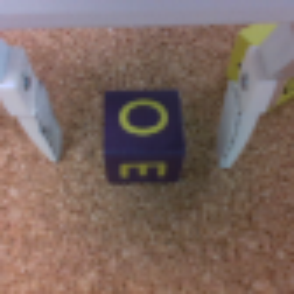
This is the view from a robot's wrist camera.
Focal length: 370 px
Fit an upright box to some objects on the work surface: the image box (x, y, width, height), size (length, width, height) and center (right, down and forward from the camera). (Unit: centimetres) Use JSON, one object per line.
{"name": "purple letter cube", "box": [105, 91, 81, 91], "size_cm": [3.5, 3.4, 3.3], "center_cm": [-0.2, -0.3, 17.7]}

